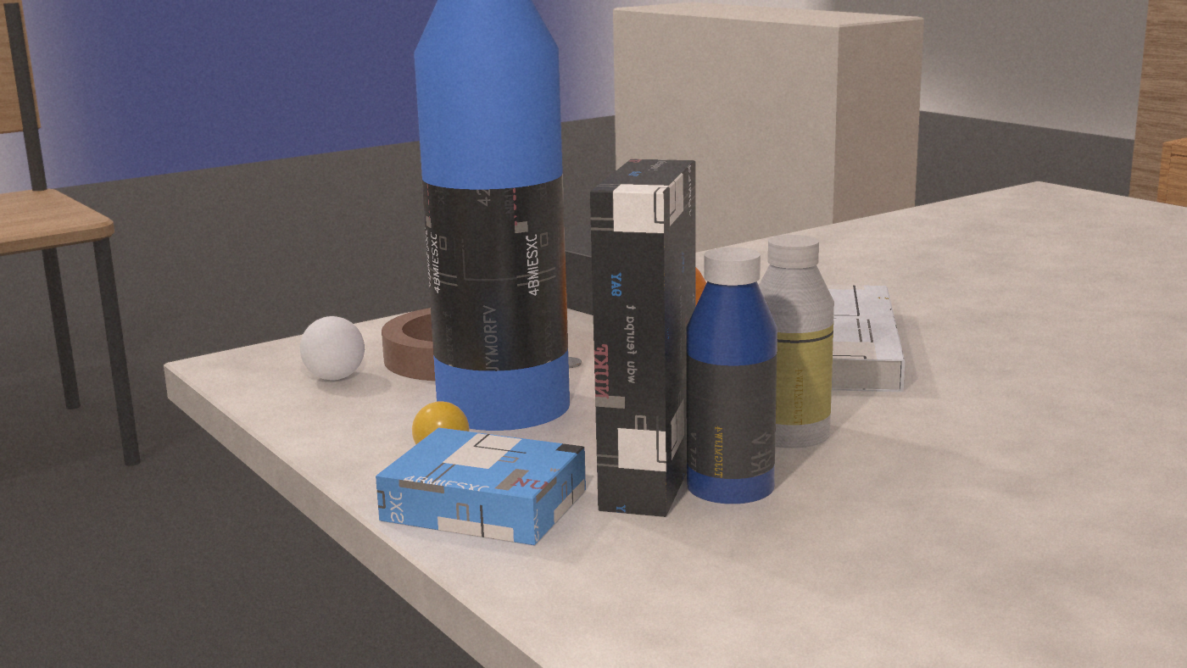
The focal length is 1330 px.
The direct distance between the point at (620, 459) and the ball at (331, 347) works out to 11.3 inches.
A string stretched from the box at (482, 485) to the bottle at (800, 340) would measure 8.4 inches.
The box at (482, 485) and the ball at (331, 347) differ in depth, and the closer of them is the box.
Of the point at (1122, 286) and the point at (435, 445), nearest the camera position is the point at (435, 445).
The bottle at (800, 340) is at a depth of 30.7 inches.
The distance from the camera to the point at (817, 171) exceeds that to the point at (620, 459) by 70.5 inches.
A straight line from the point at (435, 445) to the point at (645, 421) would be 5.0 inches long.
